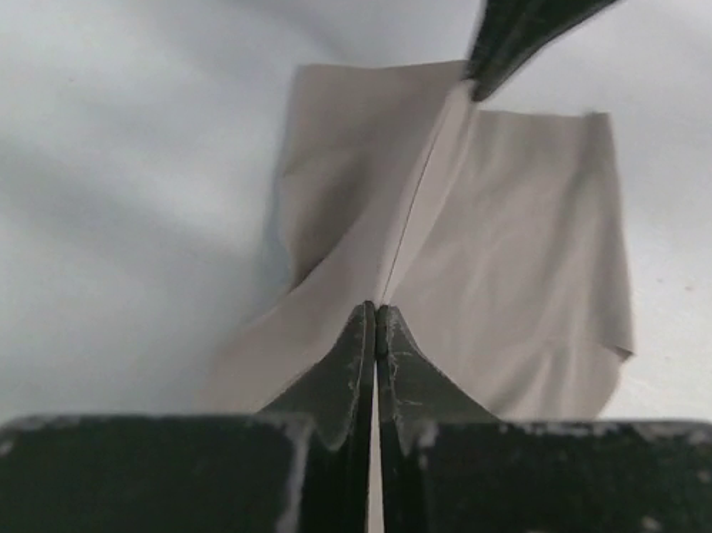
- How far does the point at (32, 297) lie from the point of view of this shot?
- roughly 21.2 cm
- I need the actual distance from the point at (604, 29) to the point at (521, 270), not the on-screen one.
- roughly 13.4 cm
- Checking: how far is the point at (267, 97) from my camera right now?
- roughly 23.4 cm
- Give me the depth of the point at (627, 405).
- roughly 28.4 cm
